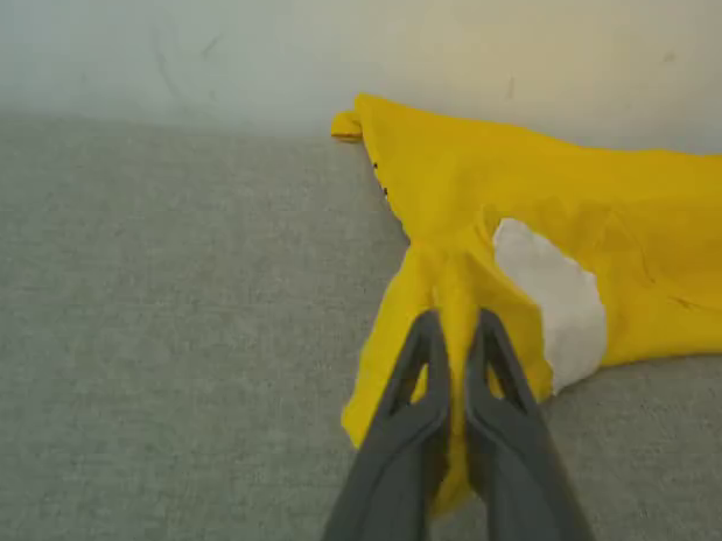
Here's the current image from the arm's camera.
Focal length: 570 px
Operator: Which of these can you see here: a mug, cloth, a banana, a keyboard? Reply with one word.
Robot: Cloth
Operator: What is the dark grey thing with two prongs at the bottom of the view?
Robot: It is the gripper, with its two fingers.
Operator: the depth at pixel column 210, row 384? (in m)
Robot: That's 0.208 m.
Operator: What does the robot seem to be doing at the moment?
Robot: It seems to be handling fabric, perhaps to fold it or spread it out.
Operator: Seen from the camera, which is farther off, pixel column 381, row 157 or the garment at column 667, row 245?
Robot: Pixel column 381, row 157 is further.
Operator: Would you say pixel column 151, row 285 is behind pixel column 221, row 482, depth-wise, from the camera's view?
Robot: Yes
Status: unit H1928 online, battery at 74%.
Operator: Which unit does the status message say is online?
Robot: The status message says unit H1928 is online.
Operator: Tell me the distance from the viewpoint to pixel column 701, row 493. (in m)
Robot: Estimated at 0.184 m.
